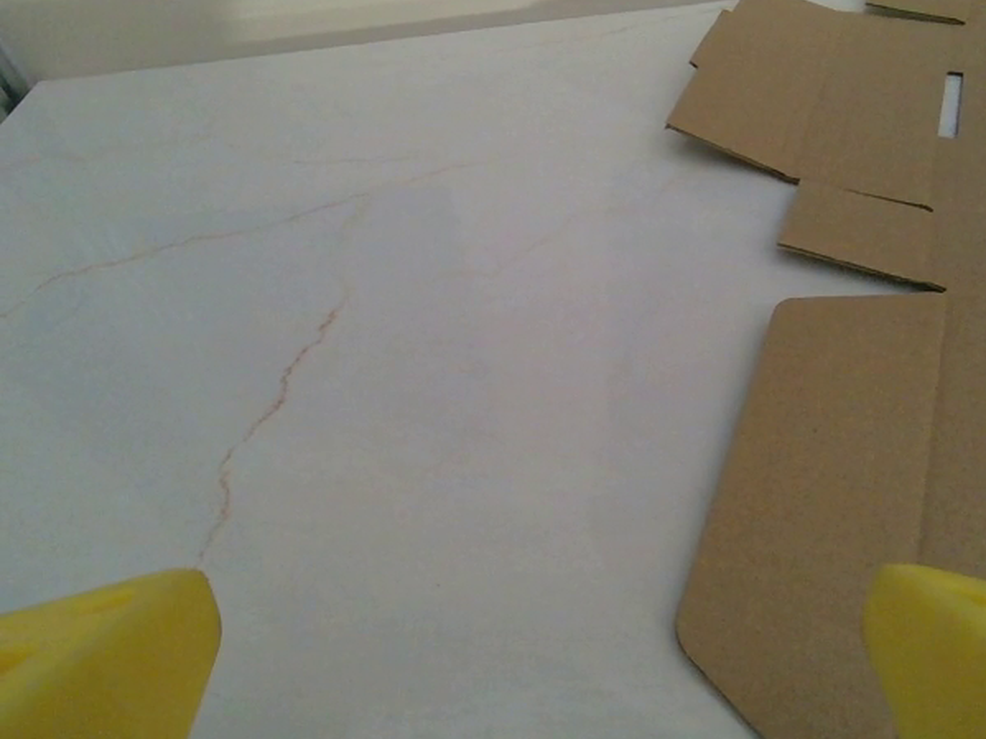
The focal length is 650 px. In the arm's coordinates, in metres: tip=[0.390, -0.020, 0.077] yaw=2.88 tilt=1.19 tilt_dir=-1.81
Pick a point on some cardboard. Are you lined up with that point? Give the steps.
Cardboard: at (894, 443)
Where the gripper would land if it went straight down: (557, 715)
Error right in the image ≈ 0.094 m
Error up in the image ≈ 0.064 m
Image right, in the arm's axes = (cos(yaw), sin(yaw)) = (cos(2.88), sin(2.88)) = (-0.966, 0.259)
Image up, in the arm's axes = (-sin(yaw), cos(yaw)) = (-0.259, -0.966)
Move = error right × image right + error up × image up = 0.094 × (-0.966, 0.259) + 0.064 × (-0.259, -0.966) = (-0.107, -0.037) m
Target = tip + move = (0.390, -0.020) + (-0.107, -0.037) = (0.283, -0.057) m
Length of the move = √((-0.107)² + (-0.037)²) = 0.113 m
Lined up (within 0.02 m)? 0.113 ≥ 0.02, so no
